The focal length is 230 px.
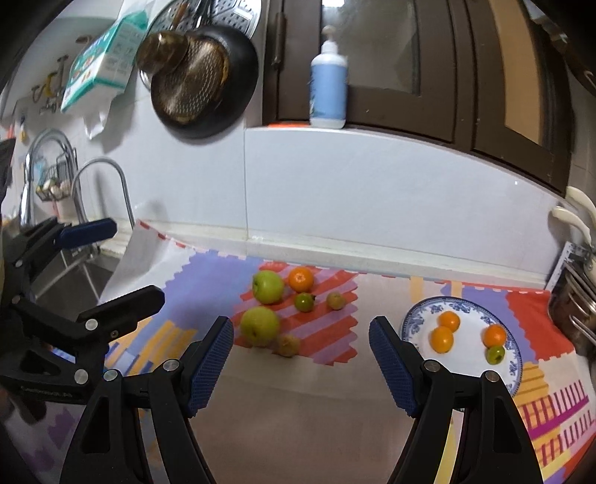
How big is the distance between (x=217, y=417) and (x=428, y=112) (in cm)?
54.1

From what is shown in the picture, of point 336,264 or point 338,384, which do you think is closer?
point 338,384

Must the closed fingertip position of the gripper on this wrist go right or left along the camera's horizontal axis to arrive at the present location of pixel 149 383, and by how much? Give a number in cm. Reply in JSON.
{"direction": "left", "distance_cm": 5.5}

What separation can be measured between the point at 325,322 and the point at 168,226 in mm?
400

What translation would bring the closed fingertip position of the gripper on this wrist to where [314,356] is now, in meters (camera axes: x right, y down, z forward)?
(0.015, 0.084, 0.131)

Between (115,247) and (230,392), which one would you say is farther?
(115,247)

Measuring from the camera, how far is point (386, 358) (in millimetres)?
89

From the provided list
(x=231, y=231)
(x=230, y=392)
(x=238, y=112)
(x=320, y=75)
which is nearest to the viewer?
(x=230, y=392)

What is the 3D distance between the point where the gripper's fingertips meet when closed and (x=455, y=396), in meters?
0.091

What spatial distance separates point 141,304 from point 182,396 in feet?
0.207

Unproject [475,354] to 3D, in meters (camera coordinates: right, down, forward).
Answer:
(0.251, 0.142, 0.237)

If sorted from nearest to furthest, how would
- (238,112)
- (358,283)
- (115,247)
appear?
(238,112), (358,283), (115,247)

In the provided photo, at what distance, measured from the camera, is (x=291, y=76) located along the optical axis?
1.069ft

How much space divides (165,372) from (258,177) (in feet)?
1.155

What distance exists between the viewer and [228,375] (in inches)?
8.95

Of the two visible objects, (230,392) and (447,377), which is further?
(230,392)

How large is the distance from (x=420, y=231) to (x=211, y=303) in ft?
1.195

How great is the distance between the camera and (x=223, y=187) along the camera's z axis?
392 mm

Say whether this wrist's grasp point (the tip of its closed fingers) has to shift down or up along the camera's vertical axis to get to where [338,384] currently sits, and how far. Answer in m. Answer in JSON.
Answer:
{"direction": "down", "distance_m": 0.106}

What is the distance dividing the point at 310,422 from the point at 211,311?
8.26 inches

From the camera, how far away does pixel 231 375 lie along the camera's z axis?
0.749 feet

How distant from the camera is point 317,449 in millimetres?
158

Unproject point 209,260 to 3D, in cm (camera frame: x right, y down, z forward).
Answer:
(-18.0, 0.9, 42.7)

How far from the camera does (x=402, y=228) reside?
362mm

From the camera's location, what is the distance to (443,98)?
28.3 centimetres

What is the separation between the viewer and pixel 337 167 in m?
0.336

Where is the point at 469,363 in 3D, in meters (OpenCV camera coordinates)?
(0.232, 0.147, 0.227)
